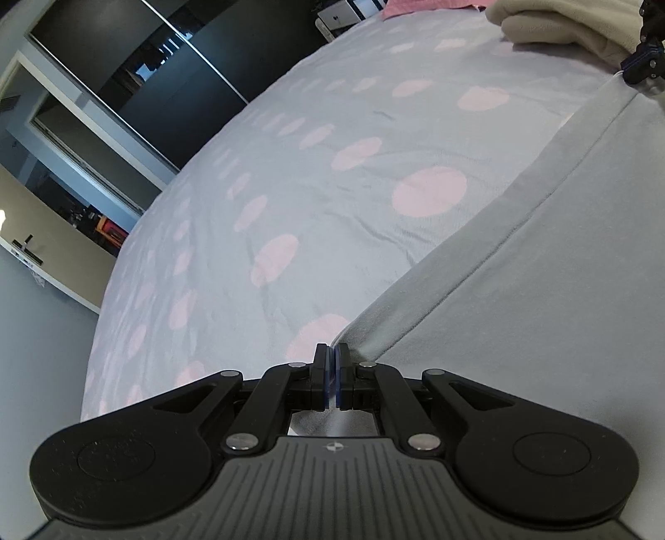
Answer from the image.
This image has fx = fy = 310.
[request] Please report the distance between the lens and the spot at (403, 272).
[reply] 22.8 centimetres
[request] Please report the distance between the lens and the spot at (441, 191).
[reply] 25.0 centimetres
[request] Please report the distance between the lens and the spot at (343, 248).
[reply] 28.0 centimetres
